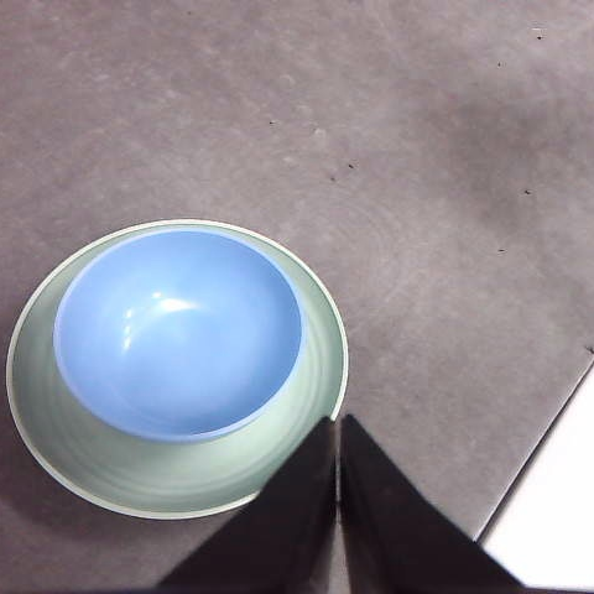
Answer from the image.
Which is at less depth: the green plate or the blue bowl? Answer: The green plate
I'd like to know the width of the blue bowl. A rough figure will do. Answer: 13 centimeters
